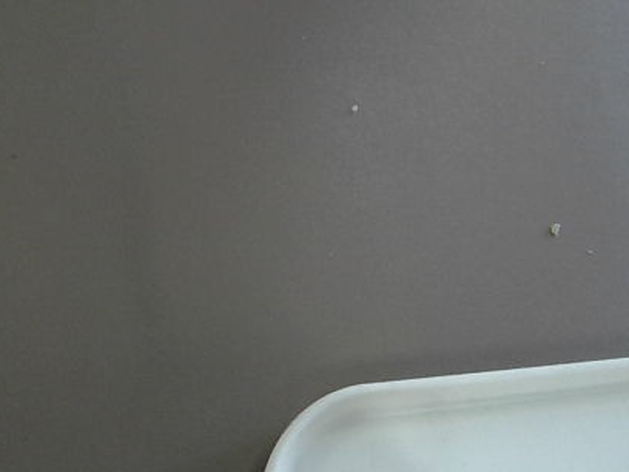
> How far does point (x=2, y=440) lie from the point of view of this shot? Reply in plain English.
Looking through the camera, point (x=2, y=440) is about 7.8 inches away.
> What's the z-distance of point (x=447, y=381) from the camera? Reply in plain English.
The camera depth at point (x=447, y=381) is 8.7 inches.
> What distance separates point (x=309, y=59) from the camera? Reply in plain English.
The camera depth at point (x=309, y=59) is 10.0 inches.
> Estimate how far from the lens point (x=538, y=77) is. Reply in plain English.
Relative to the camera, point (x=538, y=77) sits at a depth of 10.8 inches.
> Point (x=309, y=59) to point (x=2, y=440), how far? Reply in plain English.
A string stretched from point (x=309, y=59) to point (x=2, y=440) would measure 6.2 inches.
